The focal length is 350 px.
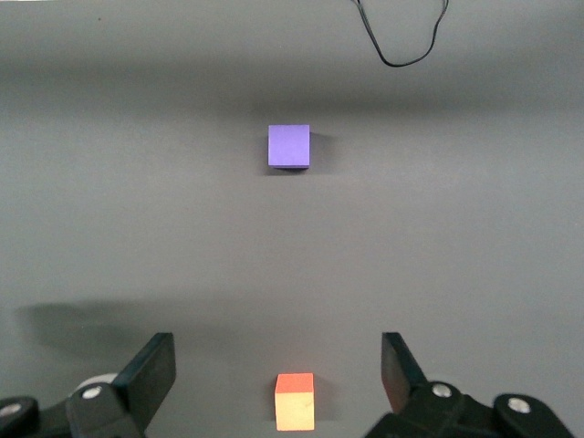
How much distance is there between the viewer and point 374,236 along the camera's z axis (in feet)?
1.943

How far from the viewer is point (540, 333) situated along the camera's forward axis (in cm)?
59.1

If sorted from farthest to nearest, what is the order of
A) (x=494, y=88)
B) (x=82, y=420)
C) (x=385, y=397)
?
(x=385, y=397) > (x=494, y=88) > (x=82, y=420)

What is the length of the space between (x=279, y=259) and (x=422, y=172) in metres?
0.279

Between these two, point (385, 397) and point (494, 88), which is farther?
point (385, 397)

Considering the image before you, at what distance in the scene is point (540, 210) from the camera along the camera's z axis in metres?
0.578

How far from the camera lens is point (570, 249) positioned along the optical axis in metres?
0.580

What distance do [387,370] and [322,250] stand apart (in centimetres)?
45.7

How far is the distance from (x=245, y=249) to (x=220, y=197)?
0.097 metres

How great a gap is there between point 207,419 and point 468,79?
73.3 centimetres

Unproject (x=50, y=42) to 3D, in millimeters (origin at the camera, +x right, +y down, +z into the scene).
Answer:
(-412, -301, 592)

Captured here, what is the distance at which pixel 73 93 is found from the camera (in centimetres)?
59.6

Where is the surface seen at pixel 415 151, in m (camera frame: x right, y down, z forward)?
(0.200, -0.113, 0.581)

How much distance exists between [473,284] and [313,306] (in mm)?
271

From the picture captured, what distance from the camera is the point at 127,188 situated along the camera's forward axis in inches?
23.74

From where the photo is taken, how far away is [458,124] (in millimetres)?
575

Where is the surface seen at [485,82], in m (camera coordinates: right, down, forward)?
(0.311, -0.224, 0.569)

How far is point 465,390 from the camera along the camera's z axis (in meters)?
0.603

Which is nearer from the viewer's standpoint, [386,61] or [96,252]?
[386,61]

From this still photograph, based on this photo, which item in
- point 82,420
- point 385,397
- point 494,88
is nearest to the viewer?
point 82,420

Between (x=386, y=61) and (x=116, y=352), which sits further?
(x=116, y=352)

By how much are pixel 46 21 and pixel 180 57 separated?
23.5 cm

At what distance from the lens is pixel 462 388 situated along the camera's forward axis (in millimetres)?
603
